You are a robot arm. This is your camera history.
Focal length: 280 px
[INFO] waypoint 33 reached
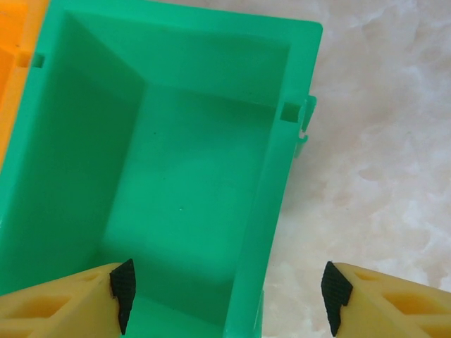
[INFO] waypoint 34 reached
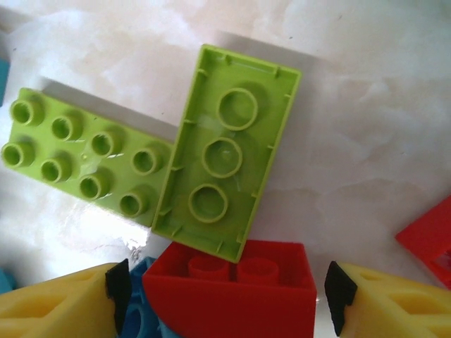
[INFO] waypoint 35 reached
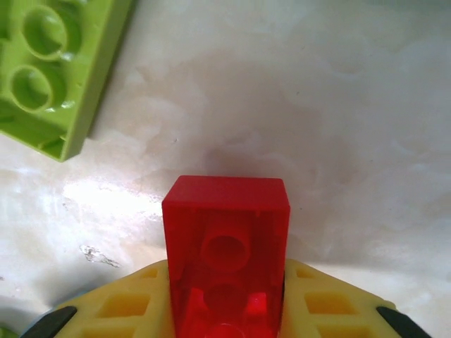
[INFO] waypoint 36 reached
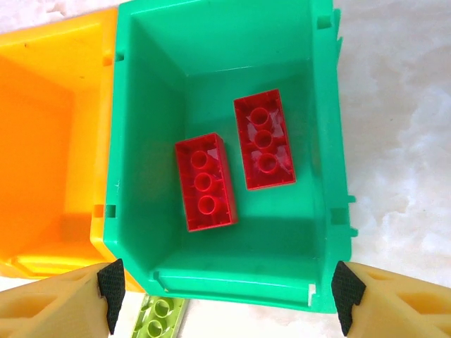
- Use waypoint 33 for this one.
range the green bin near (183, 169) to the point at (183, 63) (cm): 6.8
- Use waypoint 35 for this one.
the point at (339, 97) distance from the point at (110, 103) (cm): 7.1
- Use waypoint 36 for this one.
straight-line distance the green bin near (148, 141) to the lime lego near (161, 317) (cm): 13.1
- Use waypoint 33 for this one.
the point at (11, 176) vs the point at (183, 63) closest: point at (11, 176)
